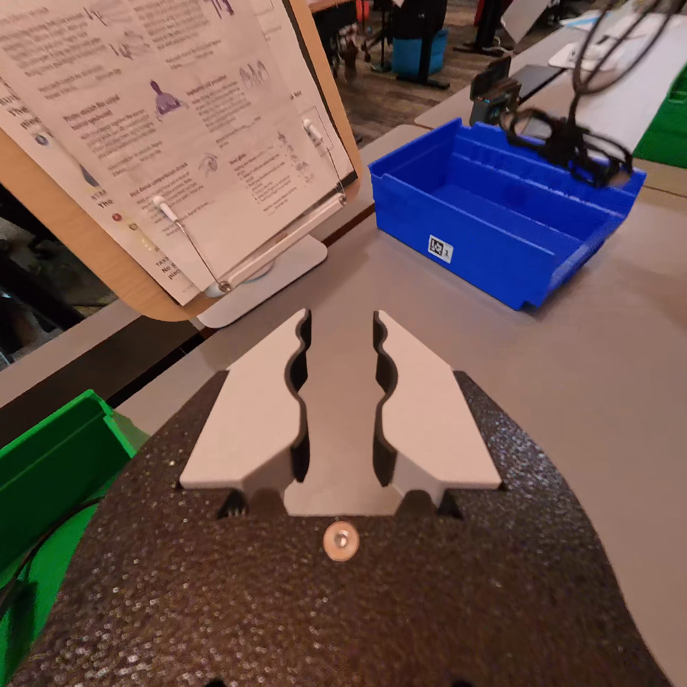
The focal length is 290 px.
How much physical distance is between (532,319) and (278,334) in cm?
37.7

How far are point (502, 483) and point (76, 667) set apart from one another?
75mm

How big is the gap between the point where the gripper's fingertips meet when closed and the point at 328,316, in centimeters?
25.1

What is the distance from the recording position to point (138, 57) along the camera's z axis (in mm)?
235

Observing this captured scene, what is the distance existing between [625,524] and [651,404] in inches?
5.25

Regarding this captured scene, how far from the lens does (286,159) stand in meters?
0.33

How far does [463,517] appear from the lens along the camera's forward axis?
0.188 feet

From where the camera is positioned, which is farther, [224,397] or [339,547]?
[224,397]

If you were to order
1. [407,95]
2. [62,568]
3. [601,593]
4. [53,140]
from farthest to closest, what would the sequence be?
[407,95] > [62,568] > [53,140] > [601,593]

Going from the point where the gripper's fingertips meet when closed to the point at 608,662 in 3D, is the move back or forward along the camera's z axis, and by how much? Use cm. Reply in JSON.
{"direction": "back", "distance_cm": 11.4}

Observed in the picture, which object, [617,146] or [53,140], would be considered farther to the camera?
[617,146]

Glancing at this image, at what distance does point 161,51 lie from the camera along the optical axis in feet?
0.80

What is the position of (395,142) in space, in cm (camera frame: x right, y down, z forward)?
(12.1, -46.4, 66.5)

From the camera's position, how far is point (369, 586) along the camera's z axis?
0.04 metres

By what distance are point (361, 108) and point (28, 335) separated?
288.4cm

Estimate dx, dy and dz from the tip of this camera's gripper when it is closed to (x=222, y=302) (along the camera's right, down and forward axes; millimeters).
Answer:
(-179, -47, 273)

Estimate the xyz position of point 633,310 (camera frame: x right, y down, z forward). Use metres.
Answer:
(0.372, -0.042, 0.369)

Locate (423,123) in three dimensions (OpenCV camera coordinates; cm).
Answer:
(19.8, -54.6, 71.4)

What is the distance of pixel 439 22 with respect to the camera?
8.424 ft

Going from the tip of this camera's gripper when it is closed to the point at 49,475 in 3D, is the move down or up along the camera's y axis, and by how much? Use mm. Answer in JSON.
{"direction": "down", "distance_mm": 131}

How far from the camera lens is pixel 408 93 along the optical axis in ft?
8.72

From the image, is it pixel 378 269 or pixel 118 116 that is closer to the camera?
pixel 118 116

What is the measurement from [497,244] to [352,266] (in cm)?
20.3

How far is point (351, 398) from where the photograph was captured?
1.096ft

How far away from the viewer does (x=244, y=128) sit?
296 millimetres

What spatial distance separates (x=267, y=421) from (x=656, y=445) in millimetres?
394

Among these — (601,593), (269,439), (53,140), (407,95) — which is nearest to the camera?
(601,593)
